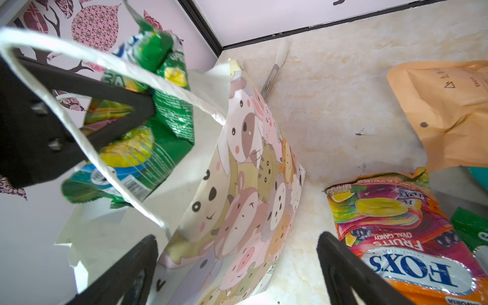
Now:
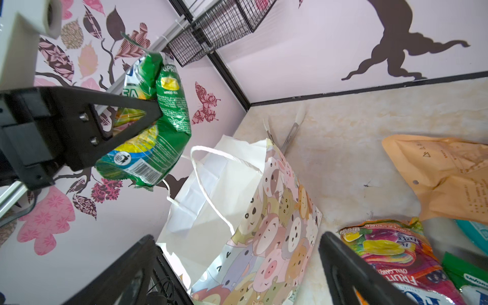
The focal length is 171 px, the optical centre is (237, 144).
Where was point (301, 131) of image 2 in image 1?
[283, 74]
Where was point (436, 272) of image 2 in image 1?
[447, 233]
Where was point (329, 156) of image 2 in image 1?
[315, 102]
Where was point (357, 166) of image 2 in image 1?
[348, 112]
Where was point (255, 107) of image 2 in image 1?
[228, 51]
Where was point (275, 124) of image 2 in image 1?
[252, 69]
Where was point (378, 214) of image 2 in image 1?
[372, 167]
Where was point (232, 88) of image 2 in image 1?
[197, 25]
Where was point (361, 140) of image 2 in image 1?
[354, 80]
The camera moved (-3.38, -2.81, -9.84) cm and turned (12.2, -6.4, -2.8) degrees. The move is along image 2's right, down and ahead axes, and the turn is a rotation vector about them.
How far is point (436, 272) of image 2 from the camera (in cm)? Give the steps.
Match in image 1: (447, 233)
Lens distortion: small, but non-square pixels can throw off triangulation
Estimated depth ≈ 23.1 cm
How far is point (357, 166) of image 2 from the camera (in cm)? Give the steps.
Match in image 1: (348, 112)
Lens distortion: small
With the camera's turn undone = (348, 112) rotated by (-12.2, 6.4, 2.8) degrees = (376, 154)
Disparity in x = 376 − 357 = 19 px
Pixels from centre = 376 − 237 = 139 px
Depth = (focal length × move right − pixels from centre × move ahead) ÷ disparity = (171 × (-3.38) − 139 × (-9.84)) ÷ 19 = (-577.98 − (-1367.76)) ÷ 19 = 789.78 ÷ 19 = 41.6 cm
